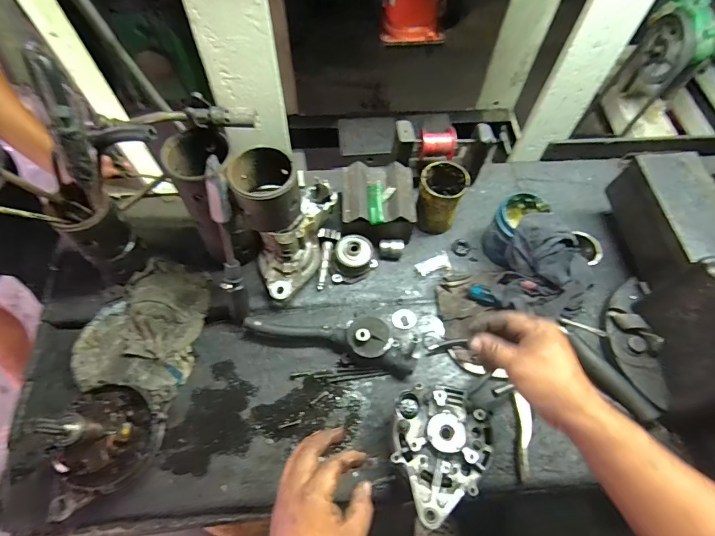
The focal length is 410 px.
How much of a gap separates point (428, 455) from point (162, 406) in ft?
1.181

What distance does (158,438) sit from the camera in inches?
21.74

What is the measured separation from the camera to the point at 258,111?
32.32 inches

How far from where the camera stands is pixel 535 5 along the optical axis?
37.14 inches

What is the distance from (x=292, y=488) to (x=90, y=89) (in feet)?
1.841

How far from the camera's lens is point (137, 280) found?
2.230 feet

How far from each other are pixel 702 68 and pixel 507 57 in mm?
517

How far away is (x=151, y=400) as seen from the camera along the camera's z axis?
562 millimetres

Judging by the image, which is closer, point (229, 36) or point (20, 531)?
point (20, 531)

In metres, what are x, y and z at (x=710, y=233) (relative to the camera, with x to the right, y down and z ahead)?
(0.498, -0.049, 0.579)

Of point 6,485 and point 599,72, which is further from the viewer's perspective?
point 599,72

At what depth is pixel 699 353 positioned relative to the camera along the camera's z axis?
1.771ft

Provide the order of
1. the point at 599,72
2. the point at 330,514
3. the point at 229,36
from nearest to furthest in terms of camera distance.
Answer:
1. the point at 330,514
2. the point at 229,36
3. the point at 599,72

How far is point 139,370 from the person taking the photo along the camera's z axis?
2.046 feet

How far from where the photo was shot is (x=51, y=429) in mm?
444

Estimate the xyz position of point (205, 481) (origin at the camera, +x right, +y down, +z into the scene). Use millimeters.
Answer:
(-212, 300, 575)

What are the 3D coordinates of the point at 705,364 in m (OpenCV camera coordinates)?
(0.451, 0.125, 0.533)

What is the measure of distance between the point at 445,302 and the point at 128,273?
523 millimetres

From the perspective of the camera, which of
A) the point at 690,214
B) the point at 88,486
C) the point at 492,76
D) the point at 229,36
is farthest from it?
the point at 492,76

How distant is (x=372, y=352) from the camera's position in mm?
600

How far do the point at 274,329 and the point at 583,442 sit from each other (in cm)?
42.7

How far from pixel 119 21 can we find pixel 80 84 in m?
1.467
